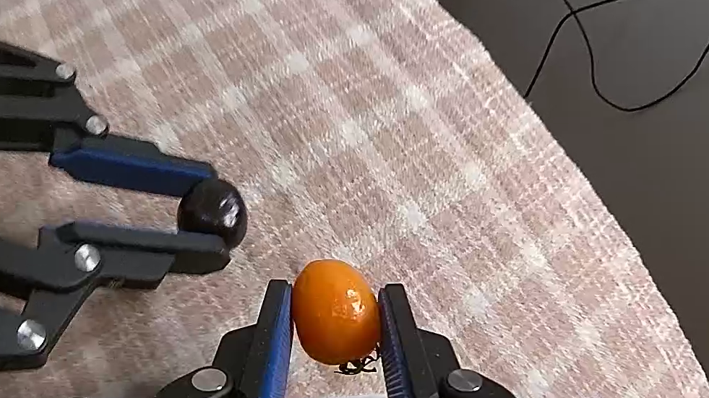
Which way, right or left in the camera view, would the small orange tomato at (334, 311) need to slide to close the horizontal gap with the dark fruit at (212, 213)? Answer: left
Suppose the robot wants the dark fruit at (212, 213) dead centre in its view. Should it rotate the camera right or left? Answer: left
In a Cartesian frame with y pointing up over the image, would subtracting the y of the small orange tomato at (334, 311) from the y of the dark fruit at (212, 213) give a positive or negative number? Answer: positive
